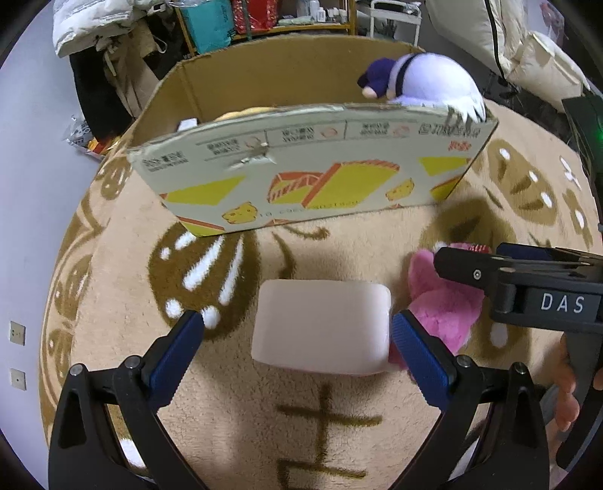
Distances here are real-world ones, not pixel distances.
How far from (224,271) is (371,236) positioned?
12.7cm

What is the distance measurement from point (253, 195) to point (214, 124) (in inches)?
2.53

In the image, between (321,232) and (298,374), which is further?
(321,232)

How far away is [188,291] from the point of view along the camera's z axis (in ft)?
0.590

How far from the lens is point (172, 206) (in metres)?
0.146

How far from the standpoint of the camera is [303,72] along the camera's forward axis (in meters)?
0.192

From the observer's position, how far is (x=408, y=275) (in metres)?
0.165

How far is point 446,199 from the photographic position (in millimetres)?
200

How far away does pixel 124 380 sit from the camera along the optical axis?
51 millimetres

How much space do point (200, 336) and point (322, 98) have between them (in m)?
0.255

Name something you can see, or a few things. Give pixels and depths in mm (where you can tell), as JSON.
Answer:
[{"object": "cardboard box", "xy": [309, 181], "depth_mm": 147}, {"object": "white puffer jacket", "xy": [101, 22]}, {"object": "red bag", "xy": [256, 13]}, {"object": "pink squishy block", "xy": [320, 326], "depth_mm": 118}, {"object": "teal bag", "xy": [203, 22]}, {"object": "tan rug", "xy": [112, 301], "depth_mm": 178}]

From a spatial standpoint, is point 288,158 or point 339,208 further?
point 339,208

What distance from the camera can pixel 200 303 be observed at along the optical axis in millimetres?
177

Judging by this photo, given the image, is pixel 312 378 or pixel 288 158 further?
pixel 312 378

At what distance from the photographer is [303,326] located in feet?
0.394

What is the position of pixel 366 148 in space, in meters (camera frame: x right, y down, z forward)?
(0.040, -0.057, 0.124)

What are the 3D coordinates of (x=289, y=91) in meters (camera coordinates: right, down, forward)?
(-0.010, -0.167, 0.212)

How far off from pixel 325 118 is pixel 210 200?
0.305ft
